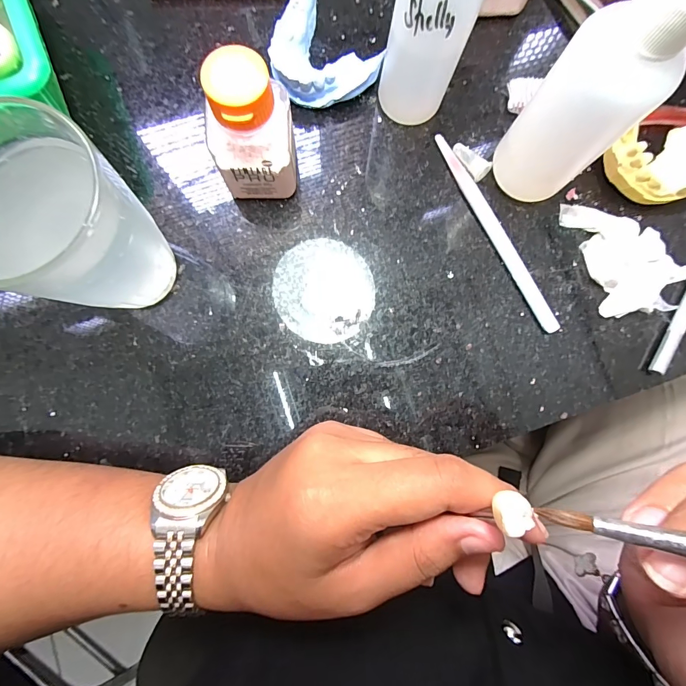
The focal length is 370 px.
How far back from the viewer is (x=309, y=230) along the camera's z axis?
0.738ft

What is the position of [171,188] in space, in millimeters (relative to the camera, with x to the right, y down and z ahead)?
(-104, -94, 225)

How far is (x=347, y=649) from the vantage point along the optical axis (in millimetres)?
171

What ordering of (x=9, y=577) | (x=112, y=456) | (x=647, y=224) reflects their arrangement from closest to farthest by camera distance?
(x=9, y=577)
(x=112, y=456)
(x=647, y=224)

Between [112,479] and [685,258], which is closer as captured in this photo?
[112,479]

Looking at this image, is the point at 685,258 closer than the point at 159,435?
No

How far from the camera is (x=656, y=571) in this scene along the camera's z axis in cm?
8.9

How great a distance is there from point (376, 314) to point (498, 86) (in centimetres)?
17.0

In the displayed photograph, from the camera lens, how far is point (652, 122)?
0.236 metres

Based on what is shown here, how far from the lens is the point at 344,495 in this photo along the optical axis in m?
0.116

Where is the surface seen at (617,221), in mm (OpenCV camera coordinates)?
(164, -72, 222)

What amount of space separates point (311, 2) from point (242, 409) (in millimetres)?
249

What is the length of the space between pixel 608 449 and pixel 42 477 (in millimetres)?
415

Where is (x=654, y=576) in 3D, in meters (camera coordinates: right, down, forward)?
(0.075, 0.056, 0.089)

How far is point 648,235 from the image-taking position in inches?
8.97

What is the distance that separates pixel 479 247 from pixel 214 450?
198mm

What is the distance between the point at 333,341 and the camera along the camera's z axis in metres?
0.219

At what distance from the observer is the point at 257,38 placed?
0.237 meters

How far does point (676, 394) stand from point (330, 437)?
1.132 feet

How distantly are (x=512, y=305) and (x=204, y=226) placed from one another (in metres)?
0.192

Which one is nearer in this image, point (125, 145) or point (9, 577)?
point (9, 577)

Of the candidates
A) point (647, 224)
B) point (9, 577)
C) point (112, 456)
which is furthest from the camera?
point (647, 224)

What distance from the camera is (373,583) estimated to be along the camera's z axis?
12.5 cm
